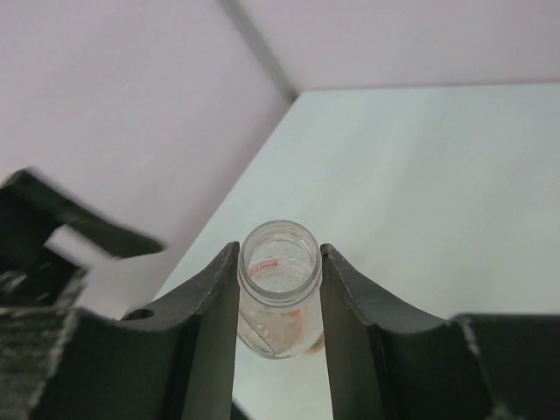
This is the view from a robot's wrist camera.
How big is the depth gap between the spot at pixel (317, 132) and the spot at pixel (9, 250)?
56.7 centimeters

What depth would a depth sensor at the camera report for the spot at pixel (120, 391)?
4.5 centimeters

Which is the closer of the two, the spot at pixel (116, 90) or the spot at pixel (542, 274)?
the spot at pixel (542, 274)

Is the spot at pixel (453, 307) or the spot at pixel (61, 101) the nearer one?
the spot at pixel (453, 307)

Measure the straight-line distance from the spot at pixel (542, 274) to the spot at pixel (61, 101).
83.3 centimeters

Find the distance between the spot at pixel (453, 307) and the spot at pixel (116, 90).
73.8 centimeters

